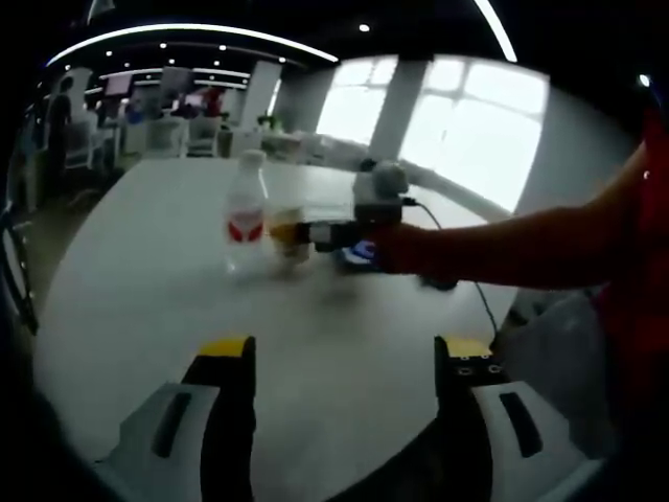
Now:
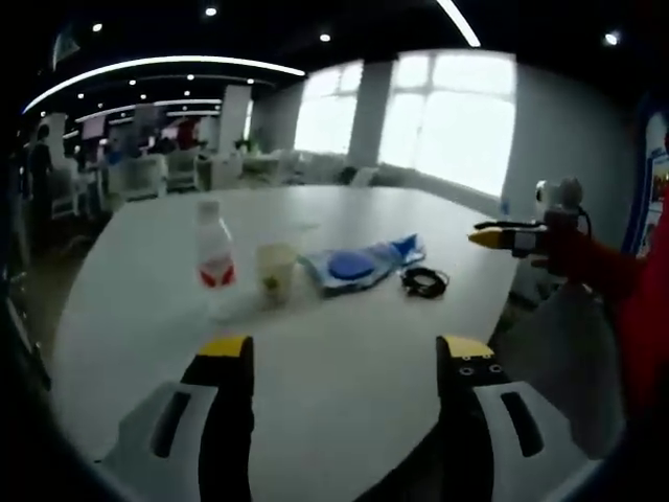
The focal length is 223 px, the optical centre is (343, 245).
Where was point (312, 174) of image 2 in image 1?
[331, 159]
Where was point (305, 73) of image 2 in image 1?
[338, 60]
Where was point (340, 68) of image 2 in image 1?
[374, 60]
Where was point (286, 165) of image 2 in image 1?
[307, 147]
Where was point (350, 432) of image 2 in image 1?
[359, 408]
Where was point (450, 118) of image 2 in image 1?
[475, 127]
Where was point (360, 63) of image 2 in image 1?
[394, 58]
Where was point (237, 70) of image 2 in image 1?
[271, 47]
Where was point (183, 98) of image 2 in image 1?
[212, 68]
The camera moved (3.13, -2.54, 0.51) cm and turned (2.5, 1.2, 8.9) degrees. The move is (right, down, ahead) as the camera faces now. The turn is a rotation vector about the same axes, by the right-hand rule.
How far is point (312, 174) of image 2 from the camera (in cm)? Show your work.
Same point in image 1: (331, 159)
Lens distortion: small
Without the rotation = (331, 159) rotated by (-2.5, -1.2, -8.9) degrees = (314, 173)
Disparity in x = 314 - 312 = 2 px, too small to triangulate
Estimated depth ≈ 275.7 cm
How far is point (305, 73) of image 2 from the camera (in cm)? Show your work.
Same point in image 1: (338, 60)
Lens distortion: too large to triangulate
Estimated depth ≈ 358.0 cm
